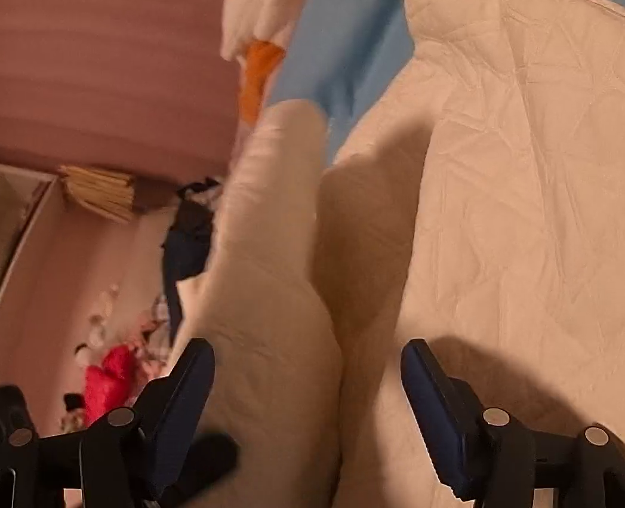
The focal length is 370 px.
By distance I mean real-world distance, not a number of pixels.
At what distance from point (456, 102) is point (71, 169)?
1730 mm

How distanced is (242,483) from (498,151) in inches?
5.72

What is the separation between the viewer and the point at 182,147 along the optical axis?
1.477m

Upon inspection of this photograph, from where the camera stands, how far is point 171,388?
8.6 cm

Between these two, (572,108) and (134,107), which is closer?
(572,108)

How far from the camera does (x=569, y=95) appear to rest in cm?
7.3

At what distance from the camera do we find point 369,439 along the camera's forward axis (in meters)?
0.127

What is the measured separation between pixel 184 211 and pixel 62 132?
0.747 m

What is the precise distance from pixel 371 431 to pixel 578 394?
0.080m

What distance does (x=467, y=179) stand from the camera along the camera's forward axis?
12.8 centimetres

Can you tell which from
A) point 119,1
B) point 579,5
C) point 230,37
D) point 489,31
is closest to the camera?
point 579,5

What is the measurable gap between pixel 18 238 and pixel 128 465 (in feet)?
5.817

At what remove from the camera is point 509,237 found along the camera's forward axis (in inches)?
4.15

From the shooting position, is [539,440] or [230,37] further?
[230,37]

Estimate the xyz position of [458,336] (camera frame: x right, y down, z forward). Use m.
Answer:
(0.048, 0.028, 0.114)

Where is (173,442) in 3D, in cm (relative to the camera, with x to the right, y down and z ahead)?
(-3.3, 4.5, 7.6)

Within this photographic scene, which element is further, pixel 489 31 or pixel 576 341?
pixel 489 31

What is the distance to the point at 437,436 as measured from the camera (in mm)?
80

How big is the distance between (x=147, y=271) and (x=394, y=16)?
1.369 m

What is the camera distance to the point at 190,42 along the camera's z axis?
110.2 cm

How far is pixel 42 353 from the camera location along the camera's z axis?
1265 mm

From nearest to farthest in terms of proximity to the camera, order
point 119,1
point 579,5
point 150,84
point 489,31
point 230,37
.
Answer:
point 579,5
point 489,31
point 230,37
point 119,1
point 150,84

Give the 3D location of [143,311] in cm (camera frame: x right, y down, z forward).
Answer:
(-62.5, 21.3, 125.6)
